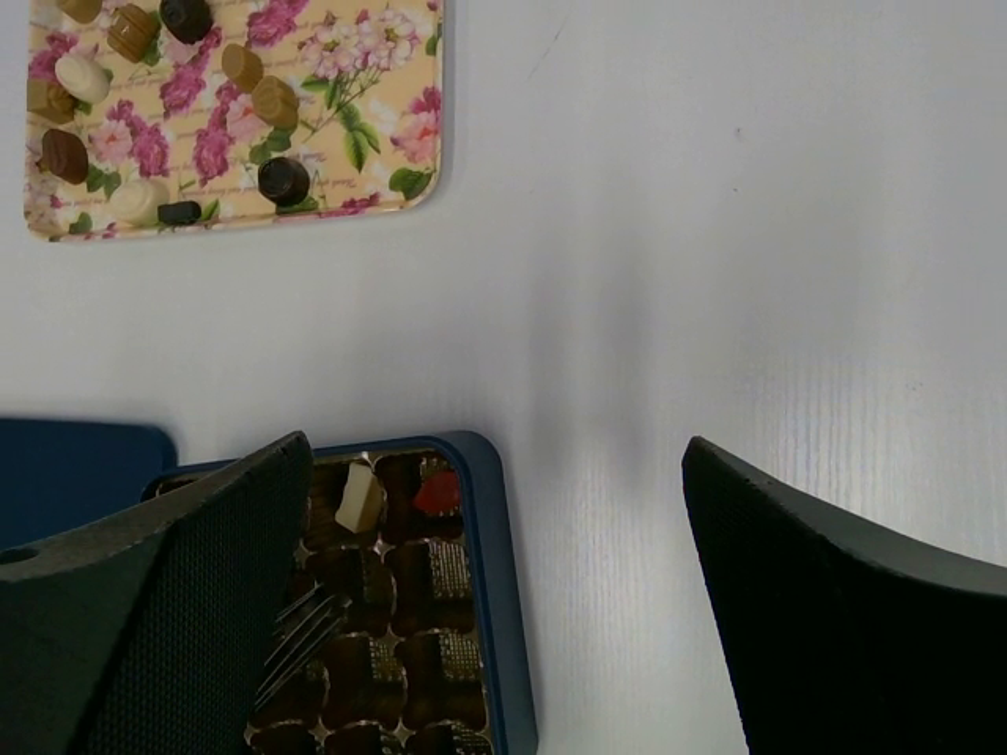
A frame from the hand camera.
Is the small dark chocolate at (x=285, y=181) too wide to fit in a gripper that opens to 0.065 m? (Y/N)
Answer:
N
Toward which side of the frame must the small dark chocolate at (x=285, y=181) be moved to get to the brown chocolate at (x=65, y=153)? Say left or right.
Answer:
left
Camera directions only: what left/right, up/down and forward/back move takes the tray at (x=173, y=125) to the small dark chocolate at (x=285, y=181)?
Answer:
0.085 m right, 0.049 m down, 0.039 m back
